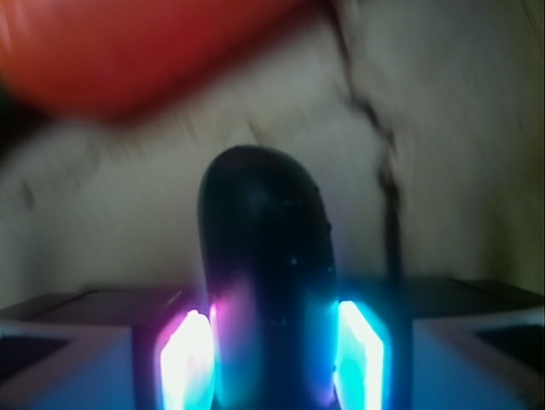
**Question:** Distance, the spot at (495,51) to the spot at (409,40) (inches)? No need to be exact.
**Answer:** 1 inch

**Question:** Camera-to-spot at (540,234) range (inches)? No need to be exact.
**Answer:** 3 inches

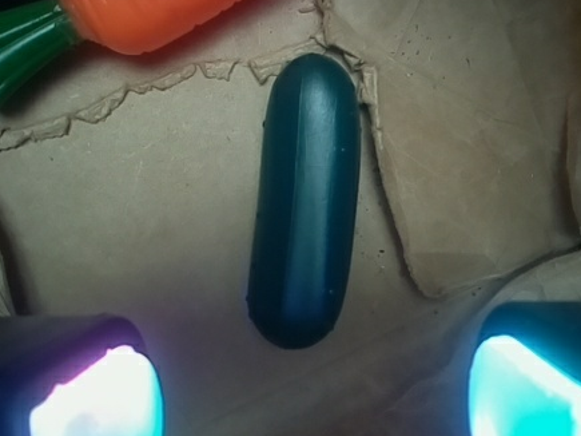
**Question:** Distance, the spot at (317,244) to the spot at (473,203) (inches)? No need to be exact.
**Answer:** 2 inches

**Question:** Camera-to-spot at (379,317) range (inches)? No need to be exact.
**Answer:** 5 inches

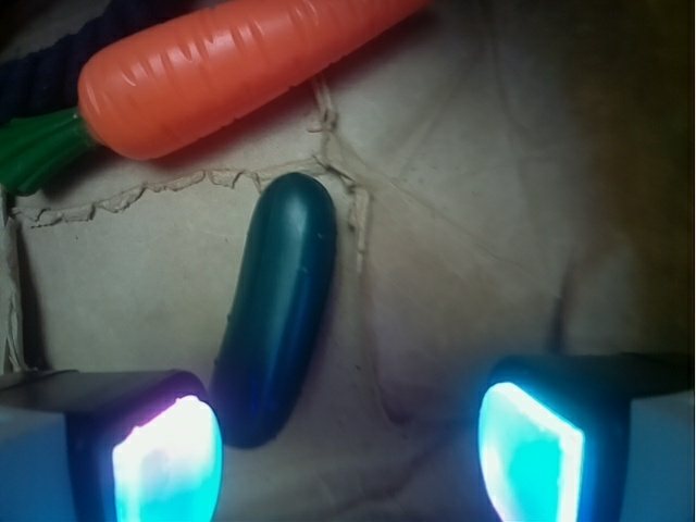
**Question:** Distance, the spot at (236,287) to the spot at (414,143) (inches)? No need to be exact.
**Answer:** 3 inches

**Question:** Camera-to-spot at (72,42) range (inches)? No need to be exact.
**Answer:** 4 inches

